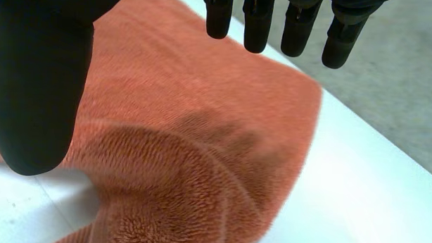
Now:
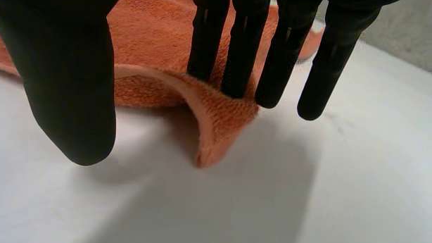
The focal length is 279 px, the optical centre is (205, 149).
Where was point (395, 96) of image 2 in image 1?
[425, 231]
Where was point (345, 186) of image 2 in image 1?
out of view
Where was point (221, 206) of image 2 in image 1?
out of view
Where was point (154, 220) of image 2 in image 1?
out of view
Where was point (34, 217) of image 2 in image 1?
out of view
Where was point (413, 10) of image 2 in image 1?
out of view
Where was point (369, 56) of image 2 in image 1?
[400, 167]
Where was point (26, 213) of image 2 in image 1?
out of view
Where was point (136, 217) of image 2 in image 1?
out of view
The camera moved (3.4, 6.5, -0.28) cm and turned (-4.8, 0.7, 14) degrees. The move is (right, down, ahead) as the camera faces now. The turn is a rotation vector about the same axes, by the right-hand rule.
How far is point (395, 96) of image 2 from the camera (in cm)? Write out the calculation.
Same point in image 1: (425, 231)
Lens distortion: small
Without the rotation = (425, 231) rotated by (4.8, -0.7, -14) degrees = (427, 152)
Disparity in y = 152 − 96 = 56 px
Pixels from centre = 152 − 149 = 3 px
Depth = (focal length × move down − pixels from centre × move ahead) ÷ disparity = (279 × 6.5 − 3 × (-0.28)) ÷ 56 = (1813.5 − (-0.84)) ÷ 56 = 1814.34 ÷ 56 = 32.4 cm
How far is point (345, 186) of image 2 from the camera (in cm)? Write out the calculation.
Same point in image 1: out of view, so can't triangulate
Depth ≈ 16.0 cm
